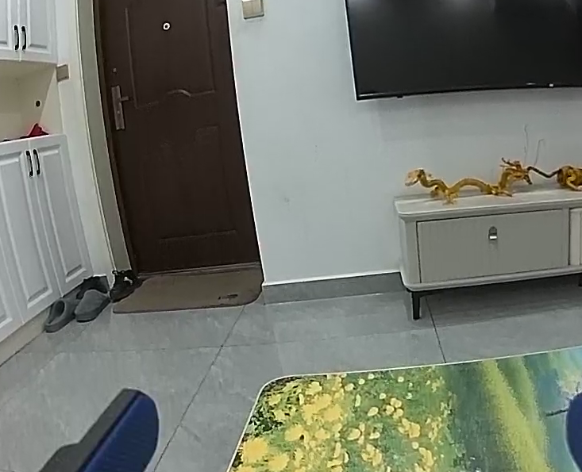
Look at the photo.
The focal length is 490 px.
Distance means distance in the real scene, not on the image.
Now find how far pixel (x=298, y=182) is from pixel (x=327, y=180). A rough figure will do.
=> The actual distance between pixel (x=327, y=180) and pixel (x=298, y=182) is close to 12 centimetres.
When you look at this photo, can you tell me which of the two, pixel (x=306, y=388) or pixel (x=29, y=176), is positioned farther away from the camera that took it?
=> Between pixel (x=306, y=388) and pixel (x=29, y=176), the more distant from the lens is pixel (x=29, y=176).
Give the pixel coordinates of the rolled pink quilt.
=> I'd need a view that shows the rolled pink quilt, and this one doesn't.
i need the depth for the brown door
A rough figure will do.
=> In camera coordinates, the brown door has a depth of 261 centimetres.
